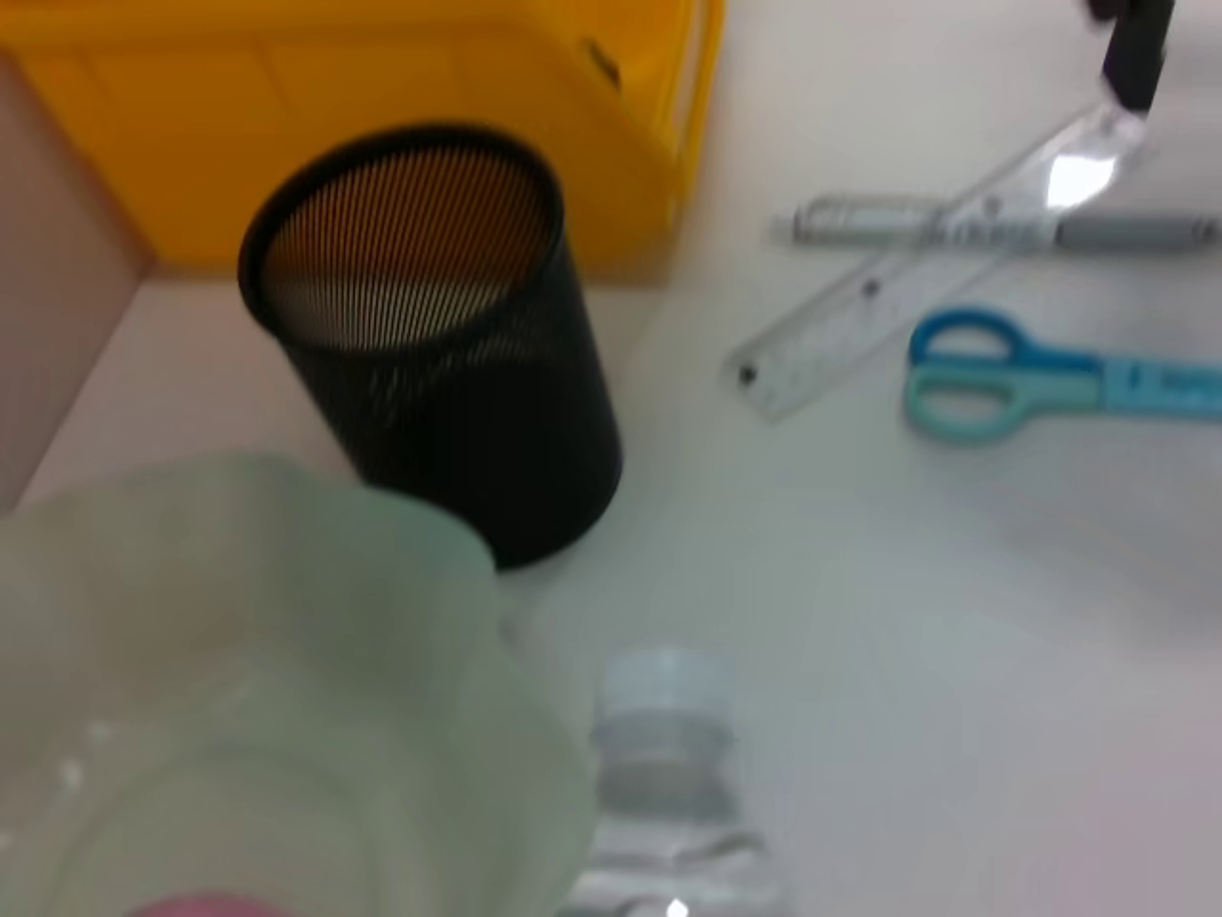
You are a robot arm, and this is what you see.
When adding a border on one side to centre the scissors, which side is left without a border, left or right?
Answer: Left
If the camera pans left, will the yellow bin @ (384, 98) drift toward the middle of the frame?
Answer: Yes
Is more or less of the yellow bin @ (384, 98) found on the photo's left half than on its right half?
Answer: More
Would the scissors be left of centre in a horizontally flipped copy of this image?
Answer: Yes
